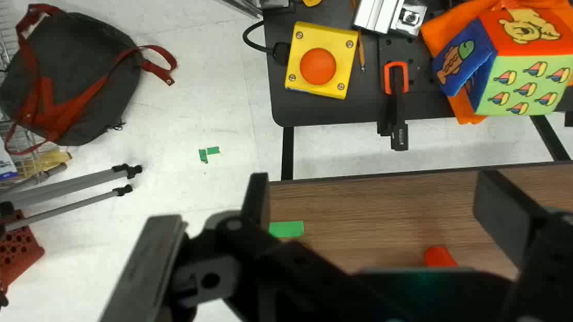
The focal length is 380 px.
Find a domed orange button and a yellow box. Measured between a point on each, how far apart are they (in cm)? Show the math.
Domed orange button: pixel (317, 65), depth: about 40.1 cm
Yellow box: pixel (333, 38), depth: about 42.1 cm
Gap in the image plane: about 3.8 cm
Depth gap = 42.1 - 40.1 = 2.0 cm
Distance = sqrt(gap in the image plane^2 + depth gap^2) = sqrt(3.8^2 + 2.0^2) = 4.3 cm
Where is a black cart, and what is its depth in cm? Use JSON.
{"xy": [326, 111], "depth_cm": 50.9}
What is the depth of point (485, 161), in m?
1.219
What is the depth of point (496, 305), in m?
0.084
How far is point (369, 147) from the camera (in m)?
1.244
